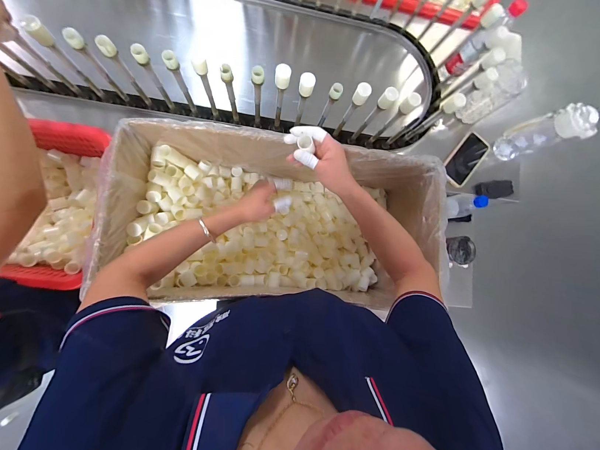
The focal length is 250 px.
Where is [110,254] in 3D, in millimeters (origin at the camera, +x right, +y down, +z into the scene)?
(-332, 52, 440)

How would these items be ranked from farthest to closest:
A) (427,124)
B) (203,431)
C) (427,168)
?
(427,124) > (427,168) > (203,431)

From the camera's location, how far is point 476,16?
1.941ft

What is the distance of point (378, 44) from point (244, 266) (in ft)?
2.54

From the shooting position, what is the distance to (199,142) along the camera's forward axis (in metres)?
0.50

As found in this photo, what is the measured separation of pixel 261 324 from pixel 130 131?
0.41 m

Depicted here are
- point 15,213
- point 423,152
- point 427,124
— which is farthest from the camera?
point 423,152

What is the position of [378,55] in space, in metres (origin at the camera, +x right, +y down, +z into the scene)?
(0.253, -0.546, 0.809)

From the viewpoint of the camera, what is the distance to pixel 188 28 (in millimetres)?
691

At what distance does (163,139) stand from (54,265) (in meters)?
0.41

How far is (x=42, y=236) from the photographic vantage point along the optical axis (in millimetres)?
642

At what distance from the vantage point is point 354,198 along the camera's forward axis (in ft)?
1.50

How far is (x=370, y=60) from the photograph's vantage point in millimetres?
837

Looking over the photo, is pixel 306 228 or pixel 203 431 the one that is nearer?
pixel 203 431

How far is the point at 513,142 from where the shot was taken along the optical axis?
0.71 metres

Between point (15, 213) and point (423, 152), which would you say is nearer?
point (15, 213)

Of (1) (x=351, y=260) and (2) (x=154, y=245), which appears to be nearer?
(2) (x=154, y=245)

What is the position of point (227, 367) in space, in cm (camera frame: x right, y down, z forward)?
(-6.9, 13.5, 23.7)

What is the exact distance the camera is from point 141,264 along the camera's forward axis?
1.216 feet

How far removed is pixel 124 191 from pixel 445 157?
80.1 centimetres

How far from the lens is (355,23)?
0.73 meters

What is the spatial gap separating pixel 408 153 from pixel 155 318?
0.71 m

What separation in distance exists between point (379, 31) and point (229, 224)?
2.327 ft
